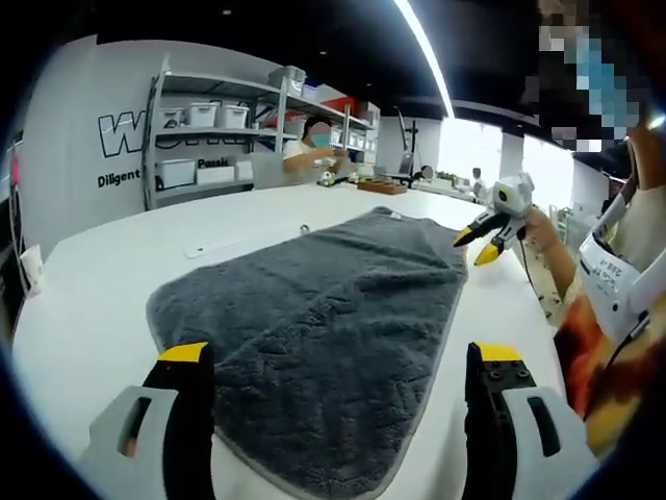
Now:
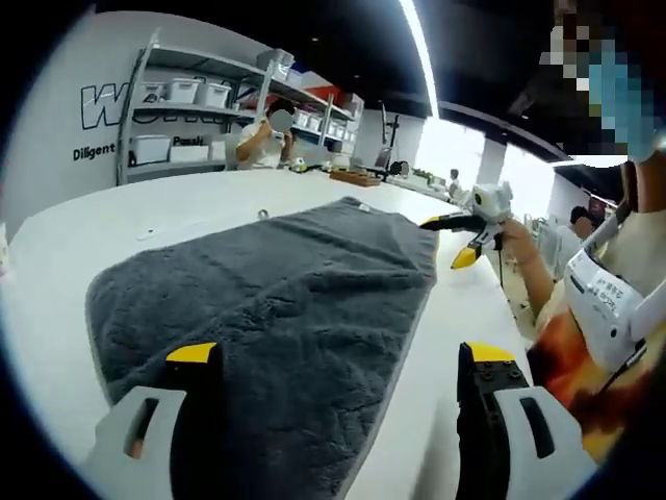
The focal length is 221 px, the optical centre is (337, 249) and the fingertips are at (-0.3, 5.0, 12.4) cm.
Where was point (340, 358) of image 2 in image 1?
[393, 343]
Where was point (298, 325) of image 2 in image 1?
[354, 319]
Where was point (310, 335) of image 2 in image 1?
[366, 327]
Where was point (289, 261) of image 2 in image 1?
[339, 268]
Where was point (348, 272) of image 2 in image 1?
[391, 274]
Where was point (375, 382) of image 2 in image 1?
[423, 360]
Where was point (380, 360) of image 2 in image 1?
[425, 343]
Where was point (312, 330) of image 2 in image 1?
[367, 323]
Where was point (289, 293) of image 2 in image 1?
[345, 294]
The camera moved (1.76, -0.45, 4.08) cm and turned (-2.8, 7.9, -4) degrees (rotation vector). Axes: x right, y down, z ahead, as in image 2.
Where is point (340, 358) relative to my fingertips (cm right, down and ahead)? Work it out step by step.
In image 1: (393, 343)
Lens distortion: small
Without the rotation = (393, 343) rotated by (2.8, -7.9, 4) degrees = (355, 331)
Parallax in y = 331 - 358 = -27 px
Pixels from centre = 331 - 249 = 82 px
Depth = (focal length * move down - pixels from centre * move ahead) / parallax = (221 * (-0.45) - 82 * 4.08) / (-27) = (-99.45 - 334.56) / (-27) = -434.01 / (-27) = 16.1 cm
Right of the camera ~ 0.3 cm
Down from the camera ~ 8.8 cm
Offset = (right, down, depth) - fingertips = (0.3, 8.8, 16.1) - (-0.3, 5.0, 12.4) = (0.6, 3.8, 3.7) cm
Would closing now pinch that exact spot? no
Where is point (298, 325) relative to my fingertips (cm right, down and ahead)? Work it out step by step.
In image 1: (354, 319)
Lens distortion: too large to triangulate
Depth by eye ~ 18.5 cm
Right of the camera ~ -3.5 cm
Down from the camera ~ 6.7 cm
Offset = (right, down, depth) - fingertips = (-3.5, 6.7, 18.5) - (-0.3, 5.0, 12.4) = (-3.2, 1.7, 6.1) cm
Would closing now pinch that exact spot? no
